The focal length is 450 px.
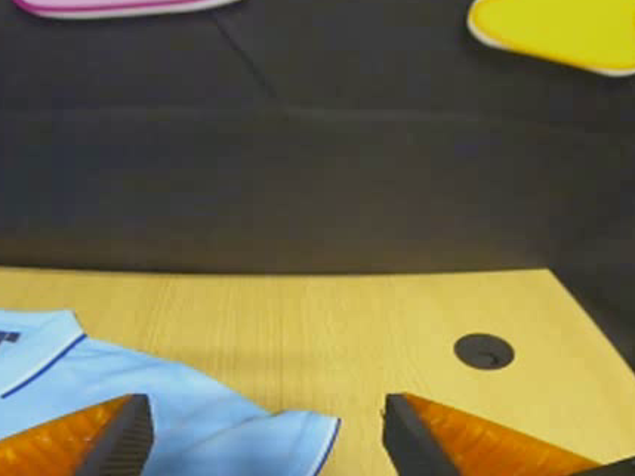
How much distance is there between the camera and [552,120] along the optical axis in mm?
348

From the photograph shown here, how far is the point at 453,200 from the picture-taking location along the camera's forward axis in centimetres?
41.6

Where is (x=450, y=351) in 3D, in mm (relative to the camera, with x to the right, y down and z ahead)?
(123, 115, 383)

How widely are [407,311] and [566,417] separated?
204 millimetres

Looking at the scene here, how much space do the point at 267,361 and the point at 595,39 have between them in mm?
427

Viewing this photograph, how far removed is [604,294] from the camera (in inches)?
18.57

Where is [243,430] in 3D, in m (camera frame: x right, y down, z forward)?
(-0.046, 0.146, 0.269)

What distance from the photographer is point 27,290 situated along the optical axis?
1.354 ft

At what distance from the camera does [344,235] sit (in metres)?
0.440

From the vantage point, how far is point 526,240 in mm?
471

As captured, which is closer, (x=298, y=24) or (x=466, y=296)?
(x=298, y=24)

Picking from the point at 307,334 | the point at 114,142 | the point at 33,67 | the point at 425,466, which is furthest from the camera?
the point at 307,334

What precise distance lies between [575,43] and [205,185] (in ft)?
1.160

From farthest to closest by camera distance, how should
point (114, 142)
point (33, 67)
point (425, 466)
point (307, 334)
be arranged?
point (307, 334)
point (114, 142)
point (33, 67)
point (425, 466)

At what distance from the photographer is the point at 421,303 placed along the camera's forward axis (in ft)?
1.460

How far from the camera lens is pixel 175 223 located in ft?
1.335

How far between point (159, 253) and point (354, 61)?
0.285 m

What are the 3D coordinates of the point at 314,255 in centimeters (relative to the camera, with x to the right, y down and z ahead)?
(-0.3, 2.0, 45.9)

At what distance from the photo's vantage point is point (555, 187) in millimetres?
412

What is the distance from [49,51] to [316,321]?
35.0cm

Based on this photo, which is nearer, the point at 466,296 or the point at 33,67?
the point at 33,67

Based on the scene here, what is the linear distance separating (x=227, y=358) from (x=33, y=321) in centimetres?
19.7

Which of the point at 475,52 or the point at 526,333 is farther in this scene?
the point at 526,333
